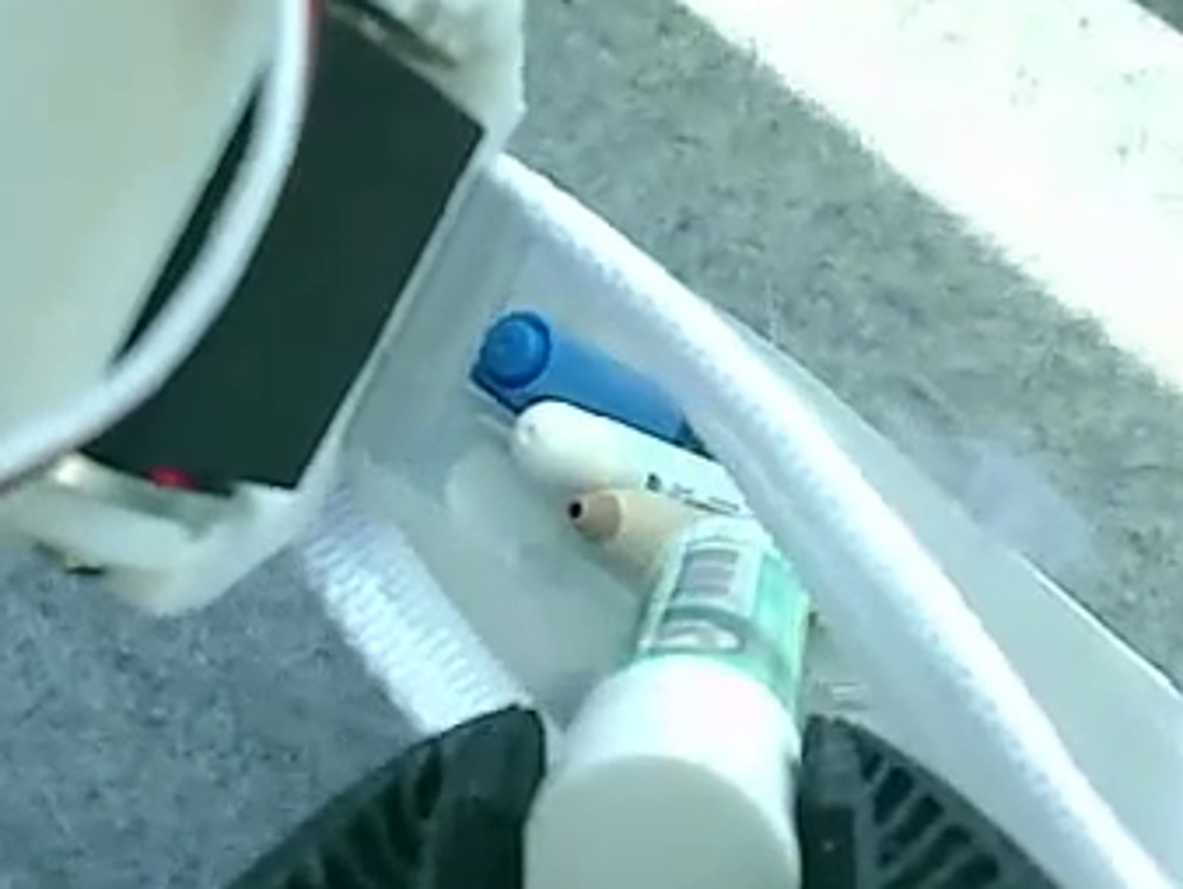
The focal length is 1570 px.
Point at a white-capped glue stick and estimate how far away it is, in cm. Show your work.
Pixel: (659, 827)
Edge pixels: (553, 761), (791, 767)
Span in the image = sqrt((791 - 553)^2 + (767 - 761)^2) = 238 px
Actual span: about 1.9 cm
Distance = focal length * actual span / span in the image = 1570 * 1.9 / 238 = 12.5 cm
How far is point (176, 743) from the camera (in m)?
0.318
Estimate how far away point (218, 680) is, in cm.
32.3
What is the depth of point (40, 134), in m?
0.088
